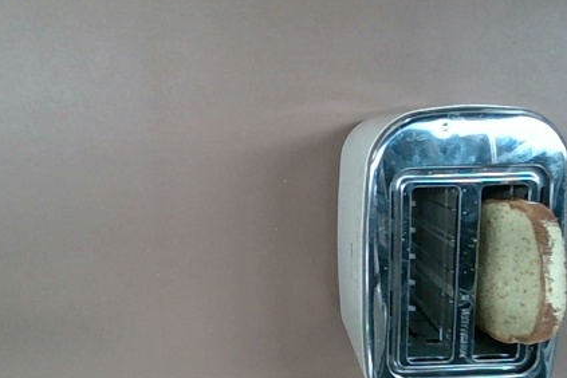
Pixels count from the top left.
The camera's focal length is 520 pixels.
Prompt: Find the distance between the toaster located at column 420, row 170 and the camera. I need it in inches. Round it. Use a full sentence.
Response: Seen from the camera, the toaster located at column 420, row 170 lies at a depth of 15 inches.

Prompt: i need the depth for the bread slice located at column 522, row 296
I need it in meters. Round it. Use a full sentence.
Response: The camera sees the bread slice located at column 522, row 296 at a depth of 0.37 meters.

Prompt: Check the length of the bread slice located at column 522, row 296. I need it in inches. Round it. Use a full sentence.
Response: Lengthwise, the bread slice located at column 522, row 296 comes in at around 4 inches.

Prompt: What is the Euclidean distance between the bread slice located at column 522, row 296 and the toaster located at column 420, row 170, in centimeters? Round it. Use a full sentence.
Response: In the real scene, the bread slice located at column 522, row 296 and the toaster located at column 420, row 170 are separated by 11 centimeters, point to point.

